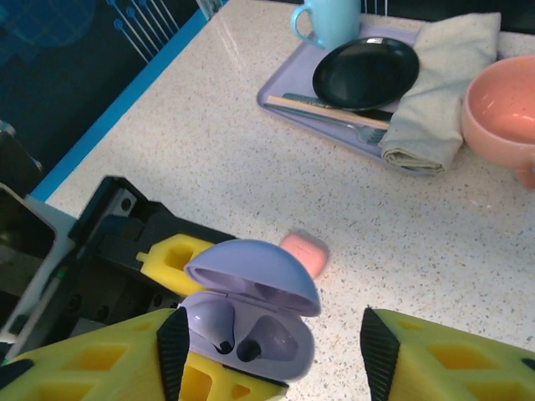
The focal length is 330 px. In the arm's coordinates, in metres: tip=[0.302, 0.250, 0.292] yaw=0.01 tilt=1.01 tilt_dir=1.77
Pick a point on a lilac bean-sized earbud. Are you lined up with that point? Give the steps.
Lilac bean-sized earbud: pixel (211, 317)
Where the gripper would land, going straight down: (288, 334)
Offset right in the image ≈ -0.023 m
Offset up in the image ≈ 0.004 m
Image right, in the arm's axes = (cos(yaw), sin(yaw)) = (cos(0.01), sin(0.01)) = (1.000, 0.010)
Image up, in the arm's axes = (-sin(yaw), cos(yaw)) = (-0.010, 1.000)
Move = offset right × image right + offset up × image up = -0.023 × (1.000, 0.010) + 0.004 × (-0.010, 1.000) = (-0.023, 0.004) m
Goal = tip + move = (0.302, 0.250) + (-0.023, 0.004) = (0.279, 0.254) m
Distance to move = √((-0.023)² + 0.004²) = 0.023 m
Lined up (within 0.02 m)? 0.023 ≥ 0.02, so no
